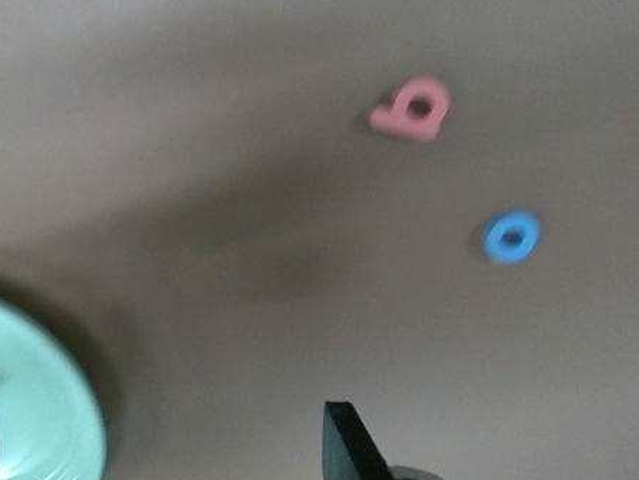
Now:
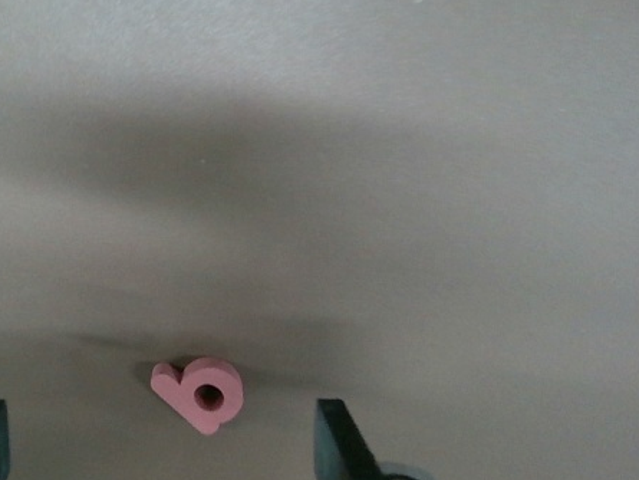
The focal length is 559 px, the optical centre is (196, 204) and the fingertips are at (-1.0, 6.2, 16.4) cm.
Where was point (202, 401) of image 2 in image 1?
[415, 114]
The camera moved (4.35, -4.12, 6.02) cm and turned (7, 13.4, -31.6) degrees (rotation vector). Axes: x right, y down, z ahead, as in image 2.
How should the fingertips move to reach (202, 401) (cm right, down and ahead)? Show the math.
Match in image 1: (415, 114)
Lens distortion: small
With the camera's turn undone = (415, 114) rotated by (-7, -13.4, 31.6) degrees = (276, 269)
Parallax in y = 269 - 401 = -132 px
Pixels from centre = 269 - 204 = 65 px
Depth = (focal length · move down - pixels from centre · move ahead) / parallax = (559 · (-4.12) - 65 · 6.02) / (-132) = (-2303.08 - 391.3) / (-132) = -2694.38 / (-132) = 20.4 cm
Right of the camera = (x - centre x) · depth / focal length = (202 - 196) · 20.4 / 559 = 0.2 cm
Down from the camera = (y - centre y) · depth / focal length = (401 - 204) · 20.4 / 559 = 7.2 cm
From the fingertips = (right, down, depth) - fingertips = (0.2, 7.2, 20.4) - (-1.0, 6.2, 16.4) = (1.2, 1.0, 4.0) cm
Between the fingers? no
